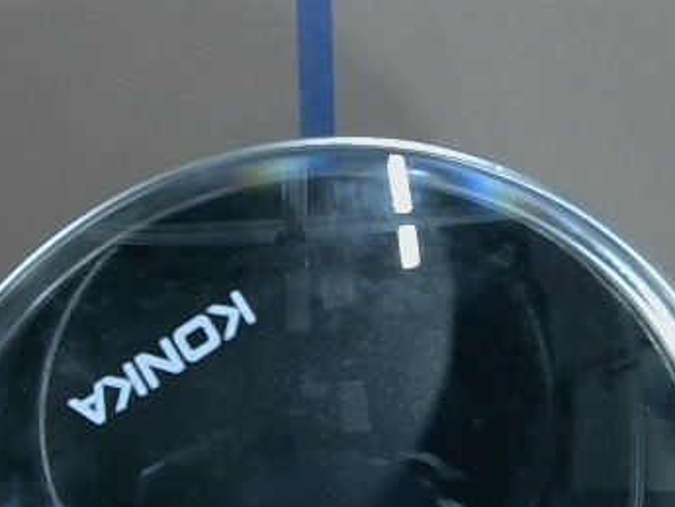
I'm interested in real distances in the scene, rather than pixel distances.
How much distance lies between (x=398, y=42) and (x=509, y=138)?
0.043m

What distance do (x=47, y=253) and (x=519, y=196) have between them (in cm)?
10.7

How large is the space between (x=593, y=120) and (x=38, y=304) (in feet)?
0.537

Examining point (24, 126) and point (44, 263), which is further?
point (24, 126)

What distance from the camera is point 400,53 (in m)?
0.256

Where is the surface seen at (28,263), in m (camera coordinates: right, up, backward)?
(-0.068, -0.002, -0.197)

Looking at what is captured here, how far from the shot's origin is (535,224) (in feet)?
0.713

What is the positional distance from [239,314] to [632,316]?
9.6 cm

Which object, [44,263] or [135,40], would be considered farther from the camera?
[135,40]

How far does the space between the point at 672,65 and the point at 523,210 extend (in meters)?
0.088

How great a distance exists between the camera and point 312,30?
252 mm

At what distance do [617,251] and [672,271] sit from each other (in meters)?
0.075

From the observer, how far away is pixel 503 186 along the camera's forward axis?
8.18 inches

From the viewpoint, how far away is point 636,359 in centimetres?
22.6

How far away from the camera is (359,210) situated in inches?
8.63

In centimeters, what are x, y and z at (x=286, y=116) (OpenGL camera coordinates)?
(-1.4, 3.9, -25.5)

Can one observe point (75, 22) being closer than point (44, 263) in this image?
No

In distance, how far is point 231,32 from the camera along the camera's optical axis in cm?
24.9

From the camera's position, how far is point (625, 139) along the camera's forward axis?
0.269m

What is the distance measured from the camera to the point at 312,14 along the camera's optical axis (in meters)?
0.251

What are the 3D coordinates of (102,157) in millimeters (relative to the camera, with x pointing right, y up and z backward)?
(-66, 27, -251)
